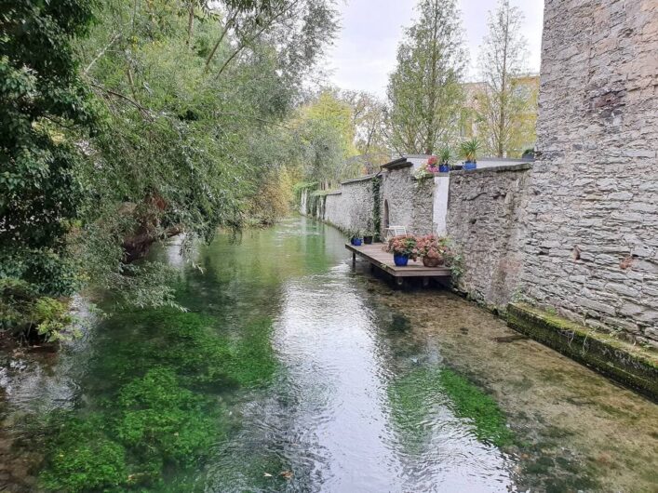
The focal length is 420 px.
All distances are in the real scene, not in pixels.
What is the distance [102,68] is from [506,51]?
49.6 feet

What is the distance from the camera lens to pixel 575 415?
370 centimetres

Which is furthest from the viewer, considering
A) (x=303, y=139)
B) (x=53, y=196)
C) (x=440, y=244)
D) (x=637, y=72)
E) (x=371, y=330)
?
(x=303, y=139)

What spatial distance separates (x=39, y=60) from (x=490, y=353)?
16.7ft

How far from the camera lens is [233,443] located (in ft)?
10.9

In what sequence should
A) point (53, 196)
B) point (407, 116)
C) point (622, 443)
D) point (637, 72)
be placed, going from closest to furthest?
point (53, 196) → point (622, 443) → point (637, 72) → point (407, 116)

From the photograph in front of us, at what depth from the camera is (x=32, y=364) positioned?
15.4 ft

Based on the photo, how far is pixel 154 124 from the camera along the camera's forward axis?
3.63 m

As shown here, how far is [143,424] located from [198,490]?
1043mm

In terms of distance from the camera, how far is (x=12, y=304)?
139 inches

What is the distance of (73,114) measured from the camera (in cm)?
252

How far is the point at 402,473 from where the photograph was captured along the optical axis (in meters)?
2.98

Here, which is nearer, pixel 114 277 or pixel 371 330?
pixel 114 277

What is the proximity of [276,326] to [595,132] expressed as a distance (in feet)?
15.7

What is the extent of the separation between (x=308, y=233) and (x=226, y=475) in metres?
17.7

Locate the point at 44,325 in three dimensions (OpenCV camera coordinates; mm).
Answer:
(-3206, 885, 4762)

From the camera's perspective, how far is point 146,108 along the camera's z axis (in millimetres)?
3867

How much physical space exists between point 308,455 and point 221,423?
2.83 ft

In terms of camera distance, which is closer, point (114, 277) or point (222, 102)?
point (114, 277)

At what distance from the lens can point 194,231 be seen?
17.5 feet

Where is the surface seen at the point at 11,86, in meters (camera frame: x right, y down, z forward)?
(-1.53, -0.78, 2.04)

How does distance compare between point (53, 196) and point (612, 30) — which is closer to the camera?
point (53, 196)

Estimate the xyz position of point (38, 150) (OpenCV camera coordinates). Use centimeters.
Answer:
(-165, -55, 241)
